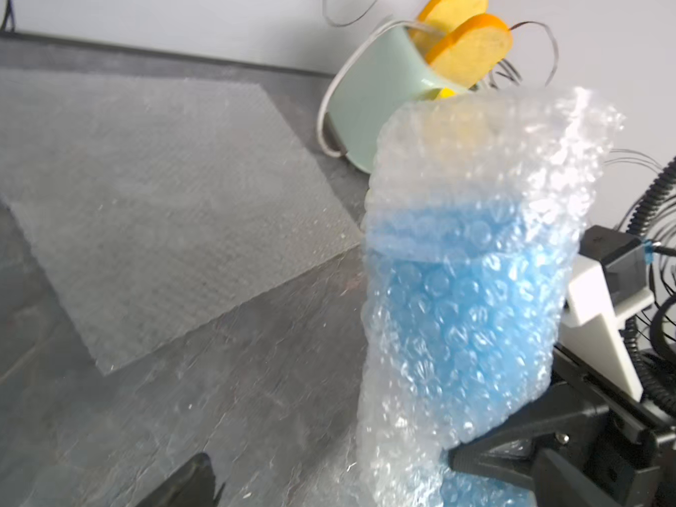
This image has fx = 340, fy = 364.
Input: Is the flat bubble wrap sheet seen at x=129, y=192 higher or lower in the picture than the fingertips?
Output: higher
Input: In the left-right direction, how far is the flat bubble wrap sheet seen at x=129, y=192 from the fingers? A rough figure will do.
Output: left: 21 cm
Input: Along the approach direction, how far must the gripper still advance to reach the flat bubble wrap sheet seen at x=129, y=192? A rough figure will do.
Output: roughly 23 cm
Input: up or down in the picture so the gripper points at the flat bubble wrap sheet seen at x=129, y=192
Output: up
